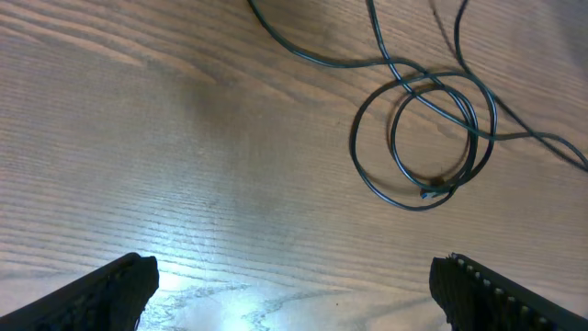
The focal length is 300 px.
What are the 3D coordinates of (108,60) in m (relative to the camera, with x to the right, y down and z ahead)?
(-0.156, -0.088, 0.247)

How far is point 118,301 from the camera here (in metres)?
0.077

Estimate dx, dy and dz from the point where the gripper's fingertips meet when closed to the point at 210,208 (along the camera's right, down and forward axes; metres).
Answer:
(-0.077, 0.005, 0.178)

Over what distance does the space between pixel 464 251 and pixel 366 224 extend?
13.5 cm

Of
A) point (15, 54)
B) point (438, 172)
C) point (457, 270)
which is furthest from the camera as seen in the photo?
point (438, 172)

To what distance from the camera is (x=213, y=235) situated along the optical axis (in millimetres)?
275

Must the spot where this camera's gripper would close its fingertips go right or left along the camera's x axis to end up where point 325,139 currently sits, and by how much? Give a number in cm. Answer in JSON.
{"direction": "right", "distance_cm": 3.0}

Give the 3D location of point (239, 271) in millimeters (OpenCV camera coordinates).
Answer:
(-54, 100, 283)

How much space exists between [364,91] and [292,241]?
16.8cm

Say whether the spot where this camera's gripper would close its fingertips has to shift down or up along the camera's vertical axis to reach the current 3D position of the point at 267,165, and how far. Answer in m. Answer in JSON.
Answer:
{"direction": "up", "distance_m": 0.035}

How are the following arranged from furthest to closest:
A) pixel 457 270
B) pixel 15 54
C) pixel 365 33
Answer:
pixel 365 33 > pixel 15 54 > pixel 457 270

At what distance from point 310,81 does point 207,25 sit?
106mm

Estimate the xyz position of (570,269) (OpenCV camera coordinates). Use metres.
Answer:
(0.366, 0.139, 0.395)

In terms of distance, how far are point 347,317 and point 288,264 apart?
3.59 inches

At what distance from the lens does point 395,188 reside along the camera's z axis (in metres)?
0.322

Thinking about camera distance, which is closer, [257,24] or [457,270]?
[457,270]

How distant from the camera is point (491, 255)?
1.183ft

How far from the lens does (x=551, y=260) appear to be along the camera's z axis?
15.20 inches

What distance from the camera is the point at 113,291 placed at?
0.075m

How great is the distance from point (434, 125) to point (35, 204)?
0.382m

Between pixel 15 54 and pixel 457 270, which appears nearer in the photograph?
pixel 457 270

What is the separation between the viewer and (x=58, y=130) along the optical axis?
0.240 metres

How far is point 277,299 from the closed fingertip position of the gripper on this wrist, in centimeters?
22.2

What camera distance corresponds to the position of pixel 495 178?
35.6cm

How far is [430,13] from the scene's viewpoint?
0.323m

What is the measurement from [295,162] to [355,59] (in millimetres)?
122

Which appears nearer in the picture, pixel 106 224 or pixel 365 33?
pixel 106 224
